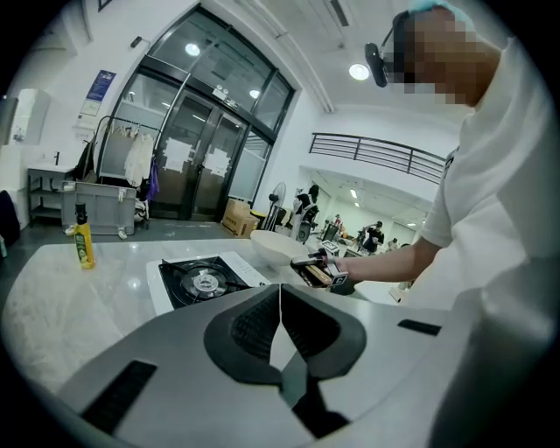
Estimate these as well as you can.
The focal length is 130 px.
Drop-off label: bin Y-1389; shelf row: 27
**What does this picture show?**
A wide-angle view over a gripper shows a person in a white top reaching across a table with a portable stove, a pale bowl and a yellow bottle, in a large room with glass doors.

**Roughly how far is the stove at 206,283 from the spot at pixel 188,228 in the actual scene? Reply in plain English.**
roughly 2.46 meters

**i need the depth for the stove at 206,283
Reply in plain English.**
That's 0.31 meters.

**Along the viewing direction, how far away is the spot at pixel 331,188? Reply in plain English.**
Close to 5.30 meters.

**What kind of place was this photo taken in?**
A large indoor workspace

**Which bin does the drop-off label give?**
Bin Y-1389

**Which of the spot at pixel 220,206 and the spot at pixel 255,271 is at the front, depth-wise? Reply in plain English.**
It looks like the spot at pixel 255,271 is nearer.

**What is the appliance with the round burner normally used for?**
It is used for heating and cooking food.

